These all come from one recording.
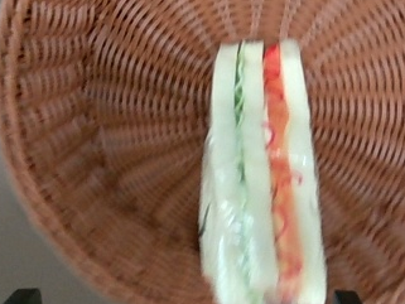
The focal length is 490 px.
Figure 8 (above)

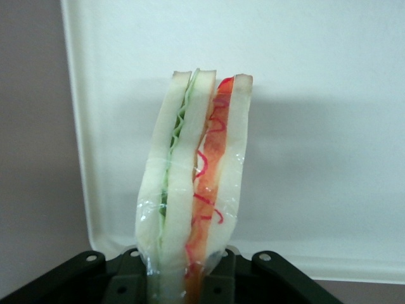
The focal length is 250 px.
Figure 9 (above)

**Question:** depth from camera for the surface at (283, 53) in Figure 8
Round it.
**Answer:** The surface at (283, 53) in Figure 8 sits about 0.27 m away.

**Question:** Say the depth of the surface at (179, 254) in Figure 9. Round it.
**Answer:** The camera is 0.10 m from the surface at (179, 254) in Figure 9.

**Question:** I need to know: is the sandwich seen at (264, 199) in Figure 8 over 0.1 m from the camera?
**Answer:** yes

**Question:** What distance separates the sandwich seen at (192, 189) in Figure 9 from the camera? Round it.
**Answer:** 0.11 m, roughly.

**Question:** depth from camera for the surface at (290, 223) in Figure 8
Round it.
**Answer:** It's about 0.22 m away.

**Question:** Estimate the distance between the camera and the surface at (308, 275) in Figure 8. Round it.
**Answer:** That's 0.22 m.

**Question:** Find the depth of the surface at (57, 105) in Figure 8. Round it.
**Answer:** It's roughly 0.30 m from the lens.

